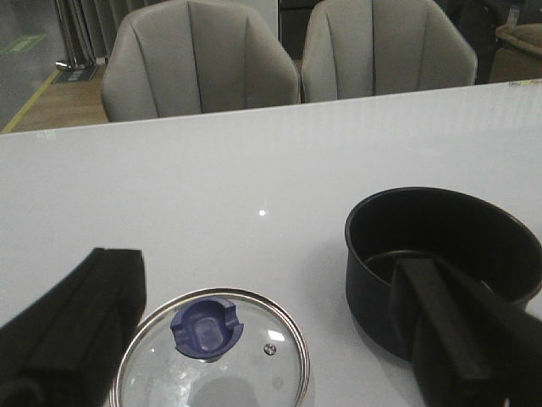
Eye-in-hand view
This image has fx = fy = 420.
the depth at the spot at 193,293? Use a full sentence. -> From where the picture was taken, the spot at 193,293 is about 44.2 cm away.
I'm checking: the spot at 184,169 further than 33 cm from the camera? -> yes
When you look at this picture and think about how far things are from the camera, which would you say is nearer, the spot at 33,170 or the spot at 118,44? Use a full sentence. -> From the camera's viewpoint, the closer of the spot at 33,170 and the spot at 118,44 is the spot at 33,170.
